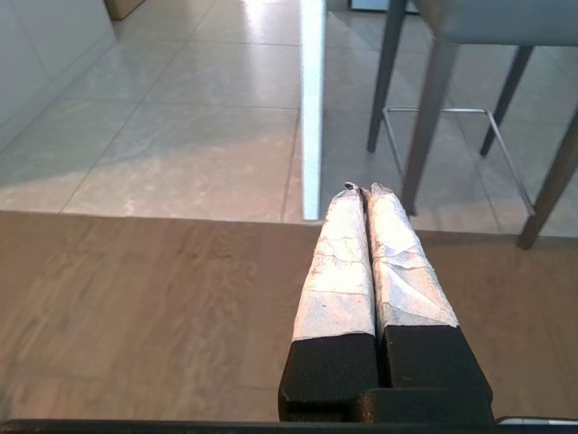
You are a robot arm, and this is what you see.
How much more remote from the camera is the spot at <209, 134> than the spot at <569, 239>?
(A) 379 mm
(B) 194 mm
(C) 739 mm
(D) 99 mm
A
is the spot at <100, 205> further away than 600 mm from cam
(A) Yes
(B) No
A
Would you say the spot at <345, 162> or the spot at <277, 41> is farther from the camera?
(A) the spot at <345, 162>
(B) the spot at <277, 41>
B
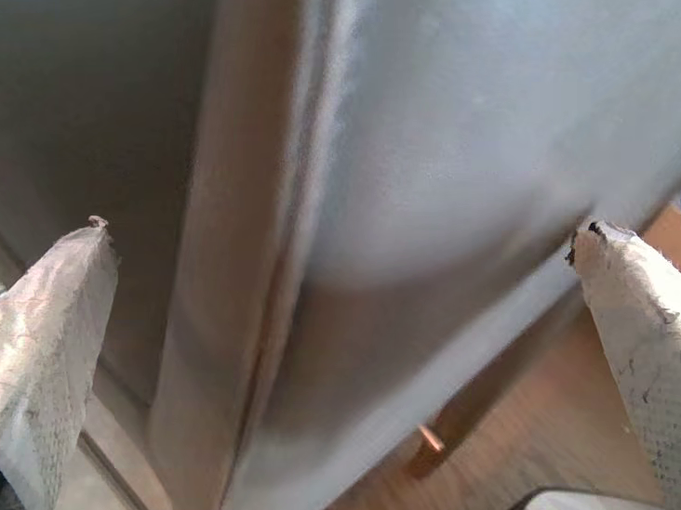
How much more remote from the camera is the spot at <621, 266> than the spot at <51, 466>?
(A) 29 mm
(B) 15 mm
A
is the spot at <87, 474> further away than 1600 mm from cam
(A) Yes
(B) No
B
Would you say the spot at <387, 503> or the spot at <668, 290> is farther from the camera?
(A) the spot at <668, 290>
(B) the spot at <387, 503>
B
